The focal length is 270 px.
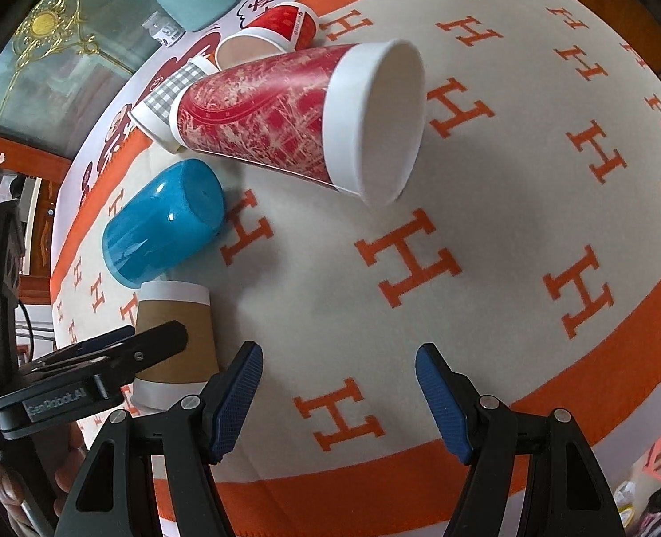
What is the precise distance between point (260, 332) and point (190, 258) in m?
0.097

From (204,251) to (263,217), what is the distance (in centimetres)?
6.3

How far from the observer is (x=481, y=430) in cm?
6.5

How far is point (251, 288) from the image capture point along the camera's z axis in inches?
7.68

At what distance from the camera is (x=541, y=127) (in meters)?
0.134

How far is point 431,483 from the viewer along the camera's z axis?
136mm

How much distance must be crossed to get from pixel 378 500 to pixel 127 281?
0.877 feet

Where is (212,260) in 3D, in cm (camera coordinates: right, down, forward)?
(-9.8, -0.7, 21.1)

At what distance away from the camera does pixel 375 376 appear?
159 mm

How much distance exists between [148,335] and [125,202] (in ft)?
0.843

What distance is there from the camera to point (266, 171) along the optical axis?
0.202 meters

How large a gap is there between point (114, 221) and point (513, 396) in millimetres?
322

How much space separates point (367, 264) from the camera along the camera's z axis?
0.553 feet

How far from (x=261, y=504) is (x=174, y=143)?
0.355 m

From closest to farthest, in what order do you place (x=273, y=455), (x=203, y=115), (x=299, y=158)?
(x=299, y=158)
(x=203, y=115)
(x=273, y=455)

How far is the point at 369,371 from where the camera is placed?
161 mm

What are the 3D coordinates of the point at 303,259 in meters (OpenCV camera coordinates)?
(-0.018, -0.006, 0.183)

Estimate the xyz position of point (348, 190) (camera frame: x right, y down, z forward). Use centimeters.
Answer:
(0.8, -3.6, 12.1)

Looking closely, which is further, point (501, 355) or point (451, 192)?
point (451, 192)

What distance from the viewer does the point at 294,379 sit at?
0.177 m

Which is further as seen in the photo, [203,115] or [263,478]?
[263,478]

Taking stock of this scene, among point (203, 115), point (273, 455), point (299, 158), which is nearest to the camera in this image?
point (299, 158)

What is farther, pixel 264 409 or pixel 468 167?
pixel 264 409
